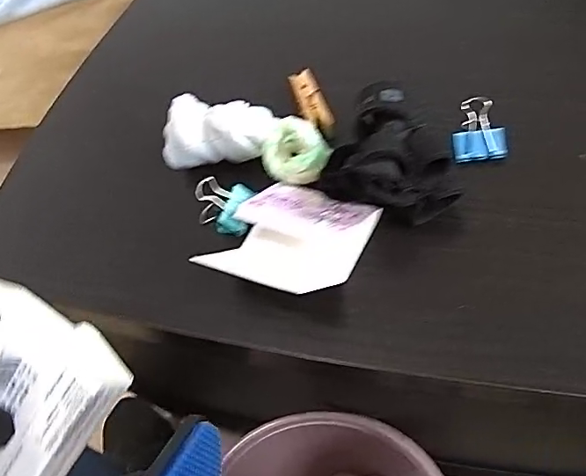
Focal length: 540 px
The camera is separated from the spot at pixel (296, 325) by two hundred fifty-seven millimetres.
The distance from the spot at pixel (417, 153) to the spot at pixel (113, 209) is two hundred five millimetres.
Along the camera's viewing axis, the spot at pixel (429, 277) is two hundred forty-eight millimetres out.
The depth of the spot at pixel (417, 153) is two hundred forty-five millimetres.
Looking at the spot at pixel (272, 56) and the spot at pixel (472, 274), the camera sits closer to the spot at pixel (472, 274).
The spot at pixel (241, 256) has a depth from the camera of two hundred seventy-nine millimetres.
